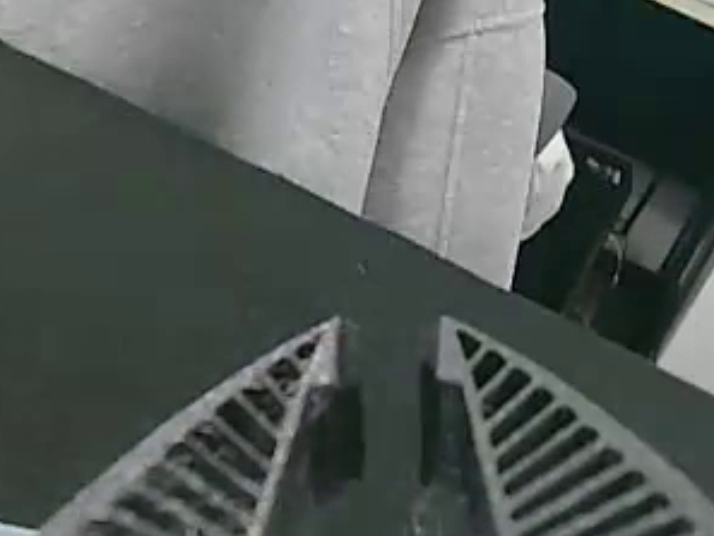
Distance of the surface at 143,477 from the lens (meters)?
Looks like 0.100 meters.

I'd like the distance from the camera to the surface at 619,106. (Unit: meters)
1.728 meters or so.

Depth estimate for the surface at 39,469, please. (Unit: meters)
It's about 0.302 meters away.

